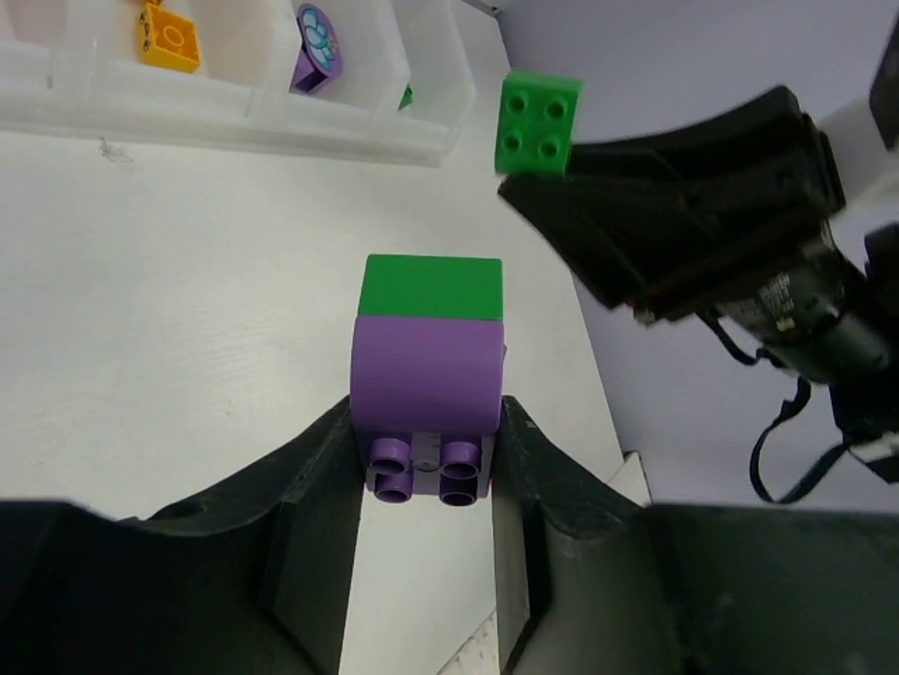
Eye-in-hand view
The object referred to as the green brick at 401,284 is roughly 3.0 cm long.
